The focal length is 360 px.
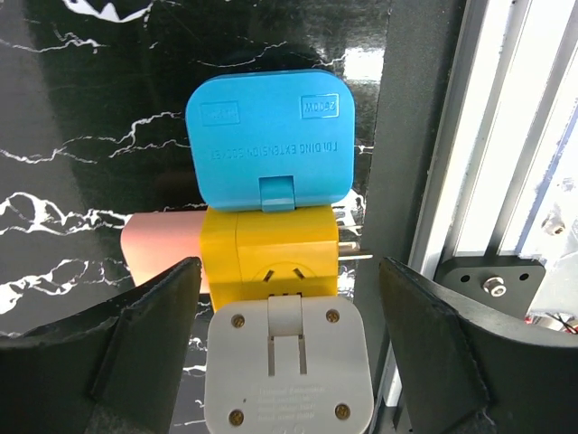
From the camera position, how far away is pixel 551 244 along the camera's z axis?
0.225 meters

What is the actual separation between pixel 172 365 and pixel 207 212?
6.4 centimetres

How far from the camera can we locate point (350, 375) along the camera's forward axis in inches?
5.08

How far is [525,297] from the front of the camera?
24.0 cm

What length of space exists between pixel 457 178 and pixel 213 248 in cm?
14.4

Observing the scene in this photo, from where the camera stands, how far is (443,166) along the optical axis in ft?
0.664

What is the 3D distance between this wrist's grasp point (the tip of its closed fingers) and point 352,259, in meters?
0.089

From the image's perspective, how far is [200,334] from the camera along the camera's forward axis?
25.8 centimetres

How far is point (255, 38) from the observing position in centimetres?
16.0

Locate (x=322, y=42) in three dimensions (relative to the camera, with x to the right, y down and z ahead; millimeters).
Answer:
(14, -82, 162)

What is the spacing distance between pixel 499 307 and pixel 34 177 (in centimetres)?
29.9

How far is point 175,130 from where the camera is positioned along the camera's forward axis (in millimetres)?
180

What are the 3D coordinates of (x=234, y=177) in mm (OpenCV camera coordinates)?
(-23, -17, 140)

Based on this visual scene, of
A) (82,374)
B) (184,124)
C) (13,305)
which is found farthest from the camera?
(13,305)

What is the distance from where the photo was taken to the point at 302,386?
128 millimetres

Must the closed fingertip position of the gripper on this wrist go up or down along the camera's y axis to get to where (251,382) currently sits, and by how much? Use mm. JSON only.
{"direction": "down", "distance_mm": 40}

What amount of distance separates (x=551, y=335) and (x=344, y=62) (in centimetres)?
14.1

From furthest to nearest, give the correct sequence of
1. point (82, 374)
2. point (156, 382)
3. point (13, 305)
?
point (13, 305) → point (156, 382) → point (82, 374)

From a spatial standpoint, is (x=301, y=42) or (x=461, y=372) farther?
(x=301, y=42)

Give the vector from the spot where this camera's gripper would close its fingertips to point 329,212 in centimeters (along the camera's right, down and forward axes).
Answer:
(1.7, -2.3, 0.1)

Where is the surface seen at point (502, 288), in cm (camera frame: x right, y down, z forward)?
(14.0, 4.5, 23.4)

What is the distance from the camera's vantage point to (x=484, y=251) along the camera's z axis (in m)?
0.231

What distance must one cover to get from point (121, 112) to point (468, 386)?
0.594 feet

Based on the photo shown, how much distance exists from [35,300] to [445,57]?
0.291 metres

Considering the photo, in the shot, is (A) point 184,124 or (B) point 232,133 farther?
(A) point 184,124

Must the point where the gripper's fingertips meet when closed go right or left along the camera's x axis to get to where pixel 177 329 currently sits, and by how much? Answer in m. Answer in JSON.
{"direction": "left", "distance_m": 0.037}

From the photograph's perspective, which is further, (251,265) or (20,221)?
(20,221)
